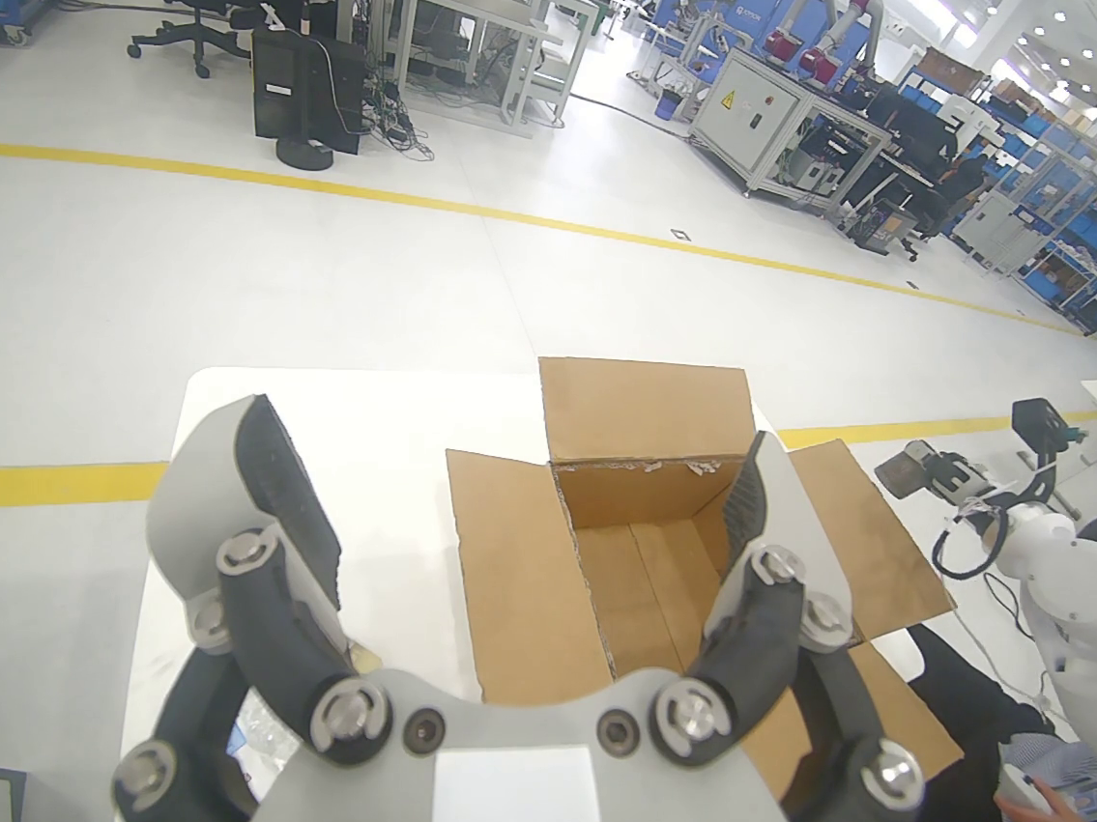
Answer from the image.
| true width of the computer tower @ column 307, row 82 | 18.7 inches |
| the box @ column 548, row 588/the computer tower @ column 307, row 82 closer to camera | the box |
